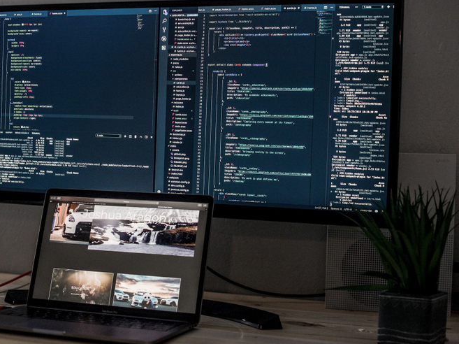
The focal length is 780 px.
[INFO] lens-to-black cable at (261, 291) distance: 1.48m
[INFO] the monitor stand depth estimate: 1.27m
